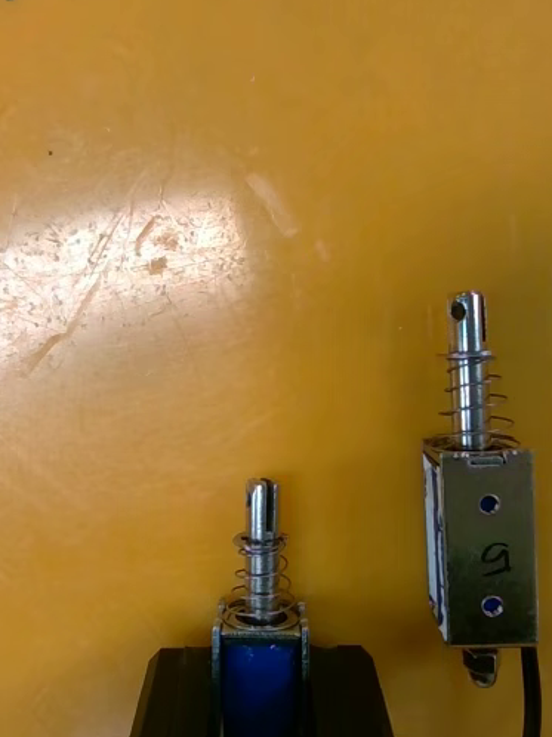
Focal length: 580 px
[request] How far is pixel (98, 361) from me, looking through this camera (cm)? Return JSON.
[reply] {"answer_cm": 10.1}
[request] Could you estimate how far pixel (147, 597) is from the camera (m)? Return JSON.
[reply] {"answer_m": 0.103}
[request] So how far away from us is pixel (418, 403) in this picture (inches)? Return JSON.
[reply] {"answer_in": 3.9}
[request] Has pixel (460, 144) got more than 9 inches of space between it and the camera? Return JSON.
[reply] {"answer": false}
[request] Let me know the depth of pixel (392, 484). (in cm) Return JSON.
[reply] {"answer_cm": 10.0}
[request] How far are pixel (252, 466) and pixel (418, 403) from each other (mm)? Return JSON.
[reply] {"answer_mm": 30}
